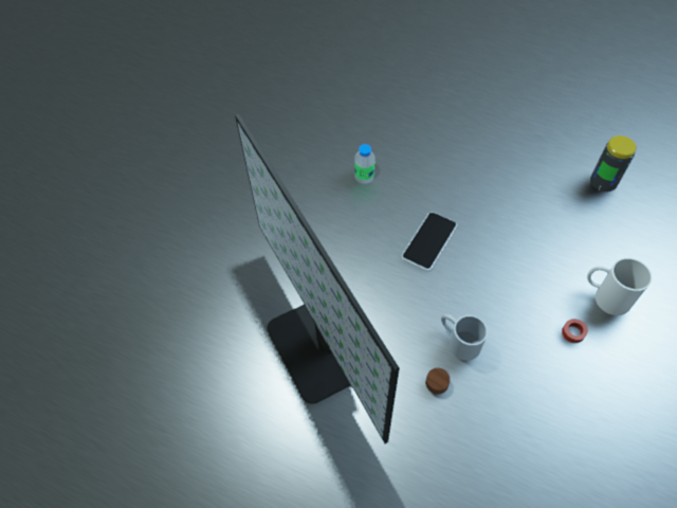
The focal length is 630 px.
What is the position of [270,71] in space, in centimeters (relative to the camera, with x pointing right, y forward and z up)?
(-20.3, 186.5, 54.4)

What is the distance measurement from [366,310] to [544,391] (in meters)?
0.414

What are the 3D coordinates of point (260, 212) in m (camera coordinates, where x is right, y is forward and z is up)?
(-0.162, 1.303, 0.087)

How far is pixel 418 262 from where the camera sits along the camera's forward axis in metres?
1.474

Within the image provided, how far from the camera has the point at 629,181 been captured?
1605 mm

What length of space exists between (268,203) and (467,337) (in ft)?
1.749

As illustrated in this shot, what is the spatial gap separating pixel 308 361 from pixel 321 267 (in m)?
0.407

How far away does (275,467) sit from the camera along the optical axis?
1.232m

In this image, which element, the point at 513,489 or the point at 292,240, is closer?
the point at 292,240

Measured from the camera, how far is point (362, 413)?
1287 mm

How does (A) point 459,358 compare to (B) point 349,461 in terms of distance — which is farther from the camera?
(A) point 459,358

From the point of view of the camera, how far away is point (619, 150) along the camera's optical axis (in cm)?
147.8

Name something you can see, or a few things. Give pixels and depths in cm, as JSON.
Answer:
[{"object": "bottle", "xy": [364, 164], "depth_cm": 155.9}, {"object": "mug", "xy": [616, 293], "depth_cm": 133.8}, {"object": "phone", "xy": [430, 241], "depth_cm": 150.7}]

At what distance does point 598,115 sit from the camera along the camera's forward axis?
1.735 m

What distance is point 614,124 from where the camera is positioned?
5.630 feet

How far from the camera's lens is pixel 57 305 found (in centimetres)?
144.3

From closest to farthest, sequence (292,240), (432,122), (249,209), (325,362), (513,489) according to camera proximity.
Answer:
(292,240), (513,489), (325,362), (249,209), (432,122)

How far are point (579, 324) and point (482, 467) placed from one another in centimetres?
38.7
